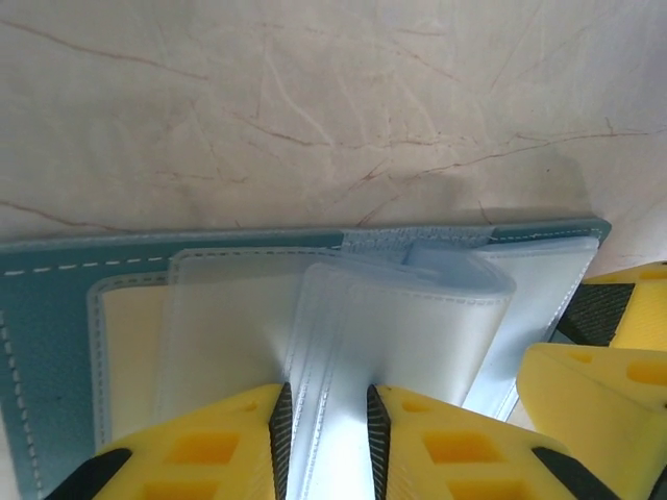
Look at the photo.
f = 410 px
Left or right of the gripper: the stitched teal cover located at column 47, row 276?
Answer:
left
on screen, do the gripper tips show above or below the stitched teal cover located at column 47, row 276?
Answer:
below
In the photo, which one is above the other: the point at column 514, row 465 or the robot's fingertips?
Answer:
the robot's fingertips
